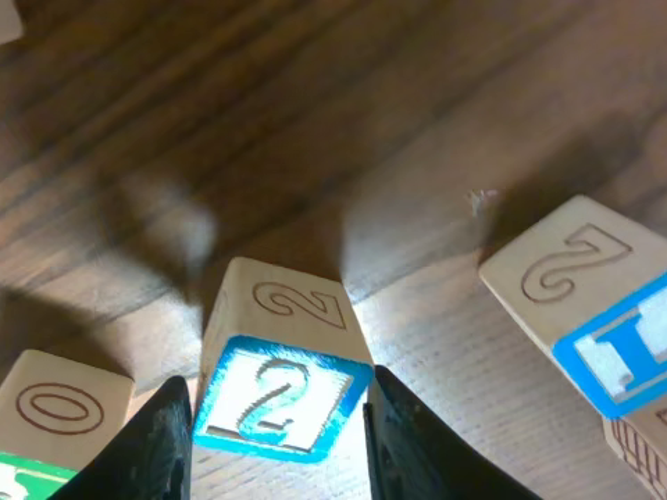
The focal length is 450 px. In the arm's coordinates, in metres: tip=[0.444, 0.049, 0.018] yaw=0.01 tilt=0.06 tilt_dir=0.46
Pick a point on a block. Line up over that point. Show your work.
Block: pixel (286, 356)
Going straight down, the gripper lands at: (267, 413)
Gap right in the picture ≈ 0.004 m
Gap up in the picture ≈ 0.017 m
Picture right, in the arm's axes = (cos(yaw), sin(yaw)) = (cos(0.01), sin(0.01)) = (1.000, 0.010)
Picture up, in the arm's axes = (-sin(yaw), cos(yaw)) = (-0.010, 1.000)
Move = gap right * picture right + gap up * picture up = 0.004 * (1.000, 0.010) + 0.017 * (-0.010, 1.000) = (0.004, 0.017) m
Target = tip + move = (0.444, 0.049) + (0.004, 0.017) = (0.448, 0.066) m
Distance to move = sqrt(0.004^2 + 0.017^2) = 0.017 m
Already lined up (within 0.02 m)? 0.017 < 0.02, so yes
